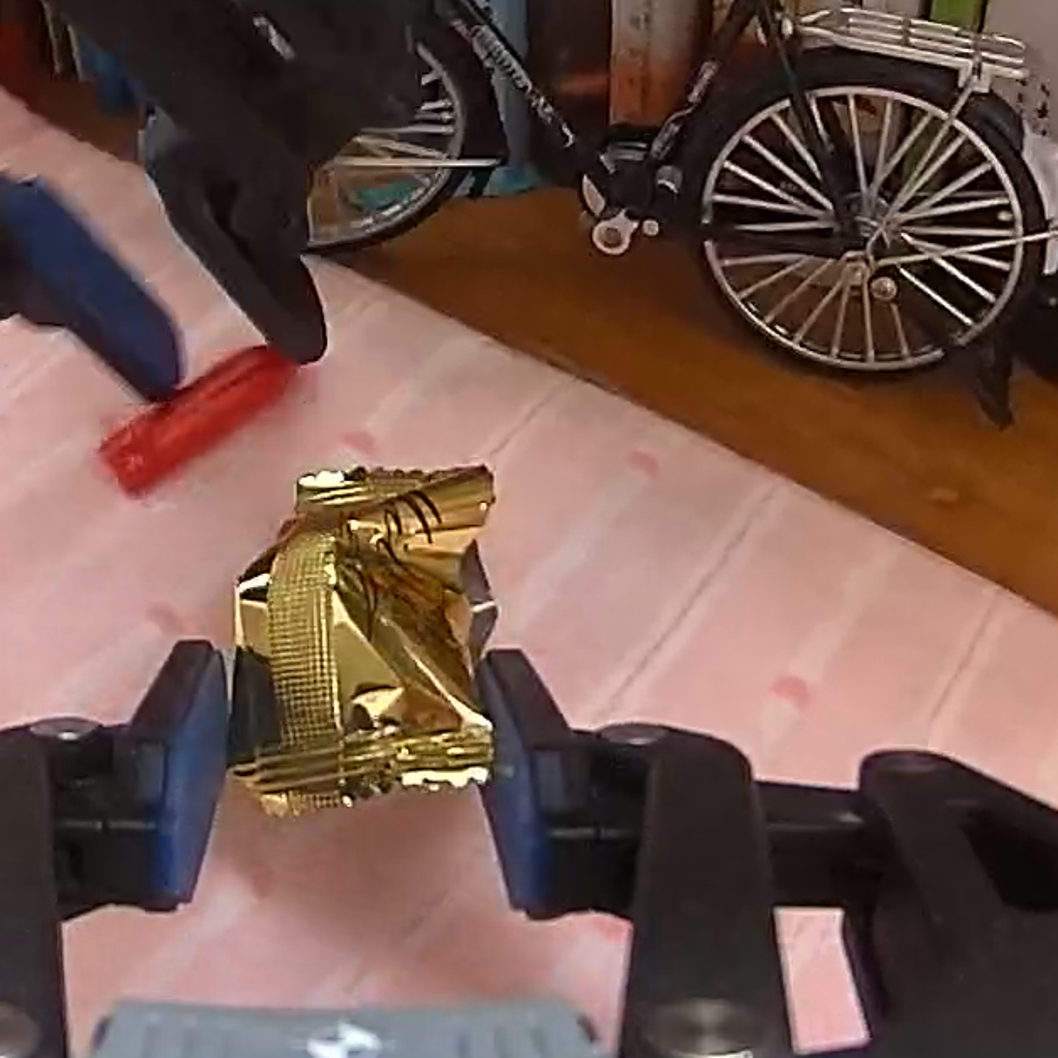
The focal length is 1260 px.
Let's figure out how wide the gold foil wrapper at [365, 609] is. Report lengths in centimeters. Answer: 2.9 centimeters
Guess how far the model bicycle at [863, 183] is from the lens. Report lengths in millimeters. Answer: 213 millimeters
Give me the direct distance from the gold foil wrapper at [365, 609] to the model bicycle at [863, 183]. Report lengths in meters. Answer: 0.130 meters
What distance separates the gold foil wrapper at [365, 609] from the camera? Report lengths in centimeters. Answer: 14.4 centimeters
